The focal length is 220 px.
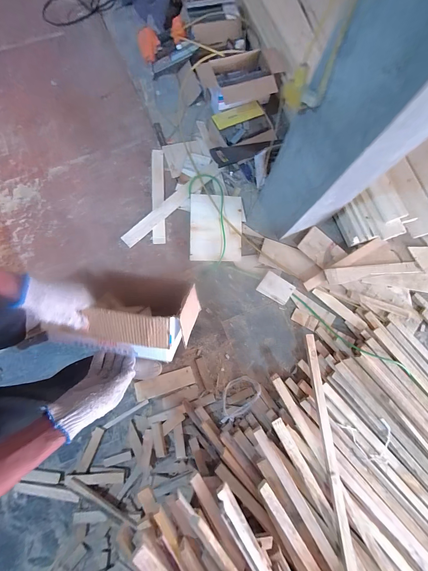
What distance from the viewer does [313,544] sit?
0.757 metres

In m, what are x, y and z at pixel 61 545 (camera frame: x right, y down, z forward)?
(-0.548, 0.938, 0.806)

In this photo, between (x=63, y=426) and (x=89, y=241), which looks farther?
(x=89, y=241)

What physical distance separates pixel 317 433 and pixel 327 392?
165 millimetres

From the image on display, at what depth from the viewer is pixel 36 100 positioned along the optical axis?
1.325m

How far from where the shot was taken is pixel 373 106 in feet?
1.612

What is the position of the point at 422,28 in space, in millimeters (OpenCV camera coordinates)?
(344, -424, 369)

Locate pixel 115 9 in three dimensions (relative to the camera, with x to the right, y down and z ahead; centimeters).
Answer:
(-67.1, -187.2, 151.6)

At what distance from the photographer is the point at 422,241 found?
1.139 m

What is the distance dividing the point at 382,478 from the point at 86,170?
1962 mm

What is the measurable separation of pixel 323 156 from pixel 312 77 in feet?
0.646

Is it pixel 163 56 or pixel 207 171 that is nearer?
pixel 207 171

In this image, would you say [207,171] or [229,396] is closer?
[229,396]

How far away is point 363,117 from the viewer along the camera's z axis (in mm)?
522

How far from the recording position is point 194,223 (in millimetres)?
1118

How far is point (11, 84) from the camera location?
52.23 inches

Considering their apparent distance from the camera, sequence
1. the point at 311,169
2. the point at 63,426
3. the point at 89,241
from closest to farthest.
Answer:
the point at 63,426
the point at 311,169
the point at 89,241

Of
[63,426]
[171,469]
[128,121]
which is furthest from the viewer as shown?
[128,121]

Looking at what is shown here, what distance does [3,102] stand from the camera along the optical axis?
4.198ft

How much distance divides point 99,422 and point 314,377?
91.5cm

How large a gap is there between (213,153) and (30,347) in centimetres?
123.9

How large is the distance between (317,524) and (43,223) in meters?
1.696

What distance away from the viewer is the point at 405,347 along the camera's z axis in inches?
40.26
